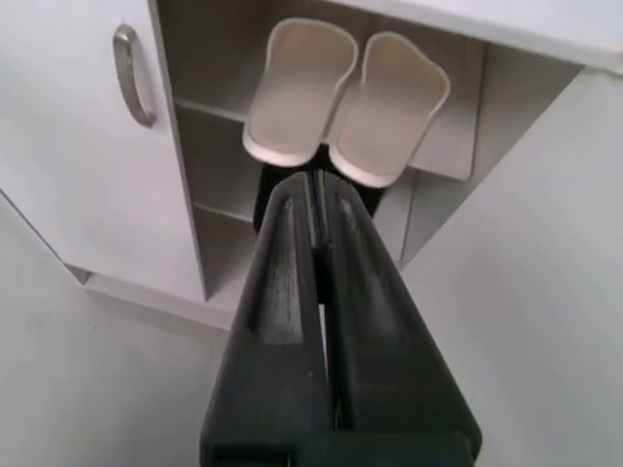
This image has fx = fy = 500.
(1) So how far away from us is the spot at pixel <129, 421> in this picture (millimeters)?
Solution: 967 mm
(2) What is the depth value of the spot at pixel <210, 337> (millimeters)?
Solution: 1034 mm
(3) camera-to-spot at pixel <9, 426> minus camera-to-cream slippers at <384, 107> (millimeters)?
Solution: 447 mm
